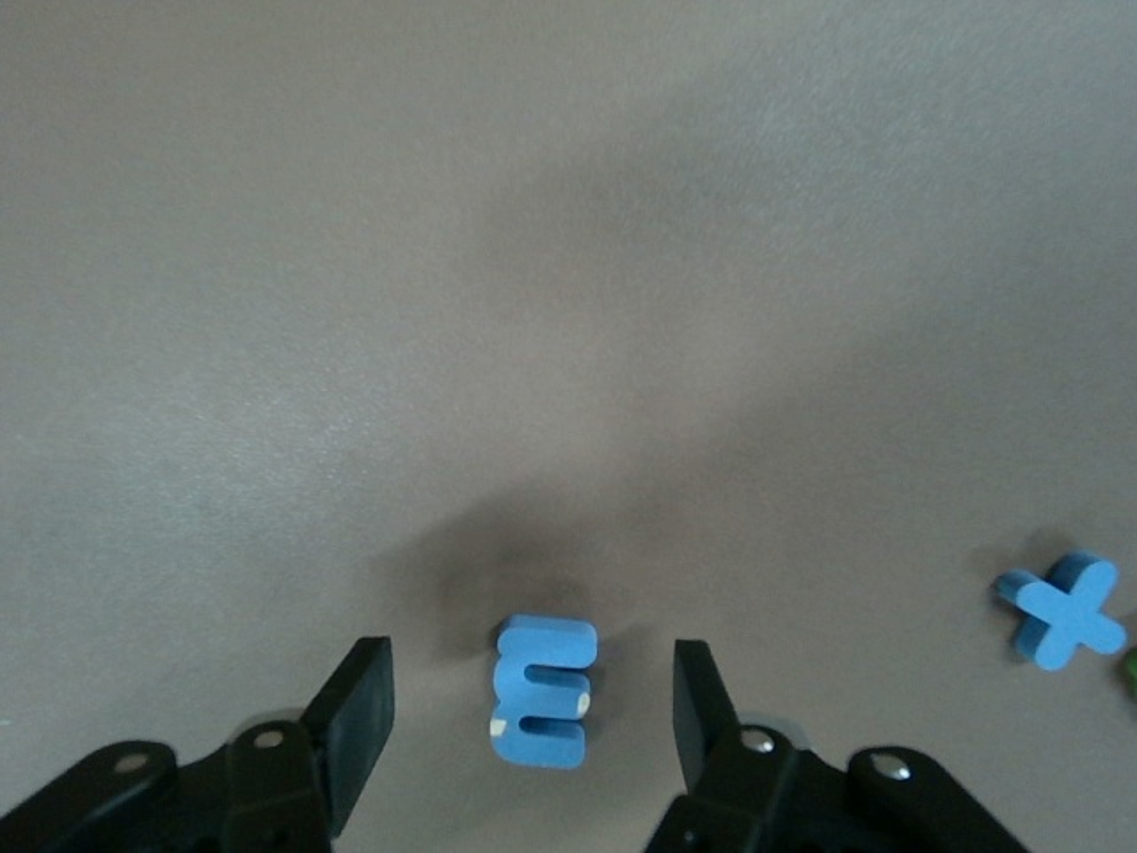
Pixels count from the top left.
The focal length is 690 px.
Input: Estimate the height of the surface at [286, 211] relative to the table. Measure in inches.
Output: ~0.0 inches.
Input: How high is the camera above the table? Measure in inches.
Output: ~6.4 inches.
